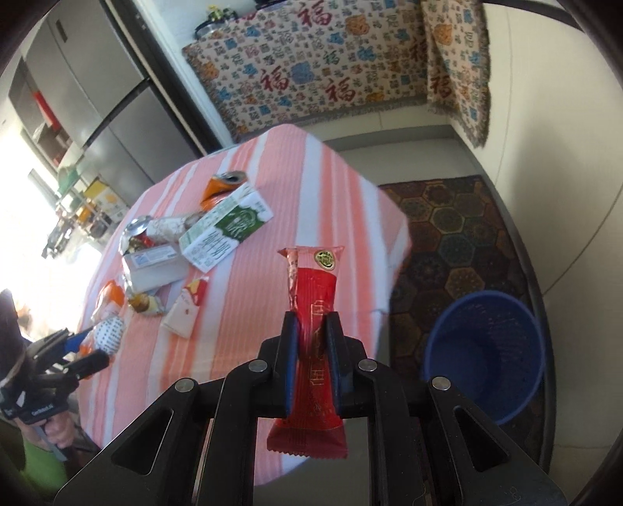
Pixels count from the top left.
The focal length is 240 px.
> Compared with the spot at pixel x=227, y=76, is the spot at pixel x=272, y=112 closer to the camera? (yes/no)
No.
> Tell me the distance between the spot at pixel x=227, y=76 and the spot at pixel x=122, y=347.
About 101.3 cm.
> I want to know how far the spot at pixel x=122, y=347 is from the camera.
Maybe 26.3 cm.
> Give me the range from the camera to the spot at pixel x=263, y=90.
That's 80.9 cm.
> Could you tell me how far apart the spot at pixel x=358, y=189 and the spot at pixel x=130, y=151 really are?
The distance is about 138.9 cm.
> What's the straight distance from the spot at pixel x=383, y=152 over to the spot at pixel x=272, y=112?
approx 54.4 cm
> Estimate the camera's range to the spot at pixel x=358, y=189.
Somewhere near 27.9 cm.
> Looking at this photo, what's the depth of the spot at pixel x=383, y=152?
Roughly 102.0 cm from the viewpoint.
